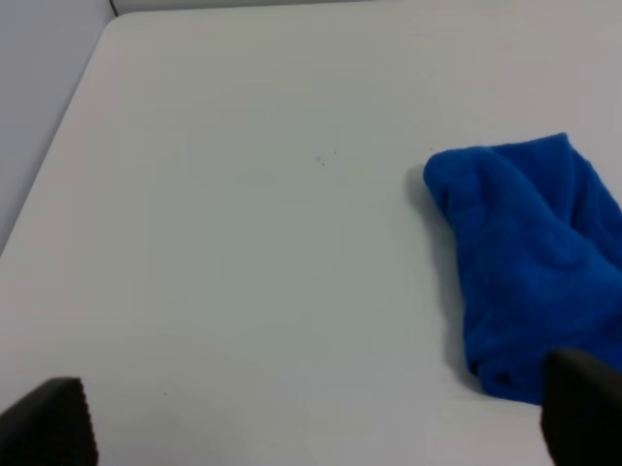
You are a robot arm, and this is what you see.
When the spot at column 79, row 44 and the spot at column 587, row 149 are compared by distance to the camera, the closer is the spot at column 587, row 149.
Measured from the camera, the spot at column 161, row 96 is 0.511 m away.
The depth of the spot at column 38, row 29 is 0.481 m.
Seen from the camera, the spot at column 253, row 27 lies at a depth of 0.569 m.
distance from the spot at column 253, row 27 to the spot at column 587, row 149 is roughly 0.319 m
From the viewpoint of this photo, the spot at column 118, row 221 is 0.424 m away.
